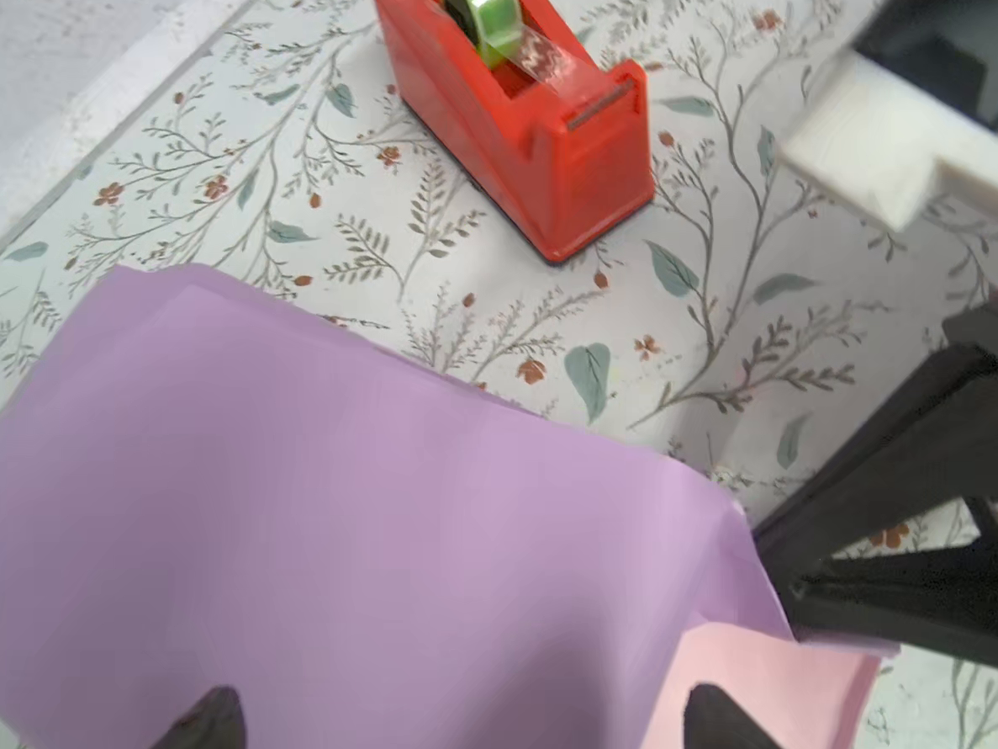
**Question:** the fingertips are the origin. camera axes are x right, y down, z forward. where is the red tape dispenser, in meters?
**Answer:** (0.040, -0.133, 0.124)

